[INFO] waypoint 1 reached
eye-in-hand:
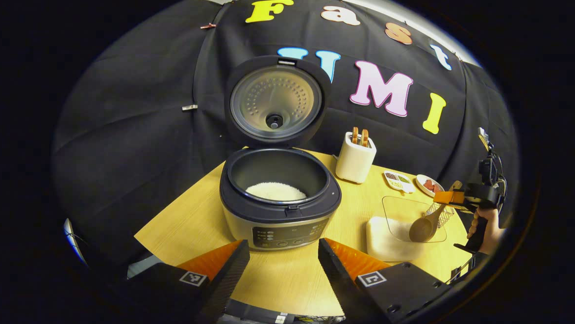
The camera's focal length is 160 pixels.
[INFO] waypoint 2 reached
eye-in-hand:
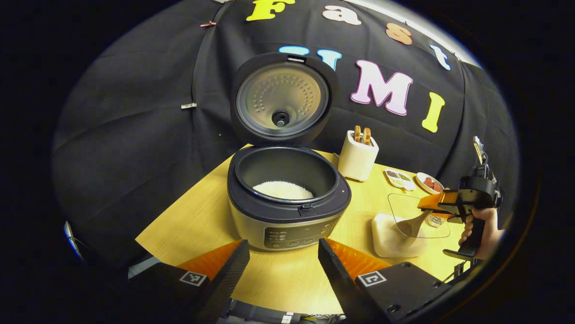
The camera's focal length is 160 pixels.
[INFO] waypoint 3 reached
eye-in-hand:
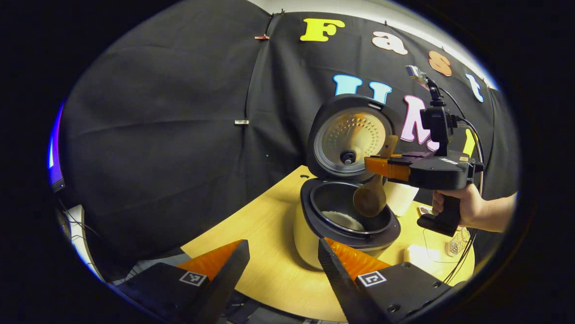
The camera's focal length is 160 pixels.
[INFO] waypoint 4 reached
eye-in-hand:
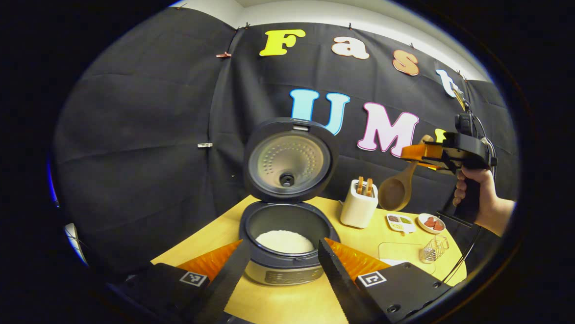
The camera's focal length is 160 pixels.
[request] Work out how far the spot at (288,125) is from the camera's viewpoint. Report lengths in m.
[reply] 0.312 m
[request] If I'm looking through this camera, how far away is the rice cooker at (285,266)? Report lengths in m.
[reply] 0.223 m
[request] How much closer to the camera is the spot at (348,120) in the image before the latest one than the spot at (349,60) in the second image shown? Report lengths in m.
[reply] 0.281 m
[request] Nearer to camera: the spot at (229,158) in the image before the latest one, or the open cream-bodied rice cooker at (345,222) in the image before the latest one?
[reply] the open cream-bodied rice cooker at (345,222) in the image before the latest one
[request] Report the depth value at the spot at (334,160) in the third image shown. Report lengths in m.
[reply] 0.397 m
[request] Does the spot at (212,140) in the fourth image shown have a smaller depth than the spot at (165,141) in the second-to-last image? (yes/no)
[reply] no
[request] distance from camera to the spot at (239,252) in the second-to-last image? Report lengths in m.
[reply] 0.109 m
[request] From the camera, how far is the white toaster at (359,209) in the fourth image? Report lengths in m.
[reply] 0.532 m
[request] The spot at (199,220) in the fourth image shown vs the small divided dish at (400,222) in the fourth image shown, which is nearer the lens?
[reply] the small divided dish at (400,222) in the fourth image shown
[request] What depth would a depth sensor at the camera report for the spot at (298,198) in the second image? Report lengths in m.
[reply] 0.381 m
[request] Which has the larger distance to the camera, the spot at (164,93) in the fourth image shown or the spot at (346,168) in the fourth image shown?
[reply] the spot at (346,168) in the fourth image shown
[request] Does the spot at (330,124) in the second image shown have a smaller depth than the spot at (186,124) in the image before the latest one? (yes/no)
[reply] no
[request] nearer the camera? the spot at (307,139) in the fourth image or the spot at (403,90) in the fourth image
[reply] the spot at (307,139) in the fourth image
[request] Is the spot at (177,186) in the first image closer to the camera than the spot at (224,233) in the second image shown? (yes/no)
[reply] no
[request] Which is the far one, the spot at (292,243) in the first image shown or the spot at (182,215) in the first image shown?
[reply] the spot at (182,215) in the first image shown
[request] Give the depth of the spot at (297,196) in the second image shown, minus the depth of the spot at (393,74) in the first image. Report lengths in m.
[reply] -0.183 m
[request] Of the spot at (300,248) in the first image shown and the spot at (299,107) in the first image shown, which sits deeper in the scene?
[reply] the spot at (299,107) in the first image shown
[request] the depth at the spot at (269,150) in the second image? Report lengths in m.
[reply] 0.371 m
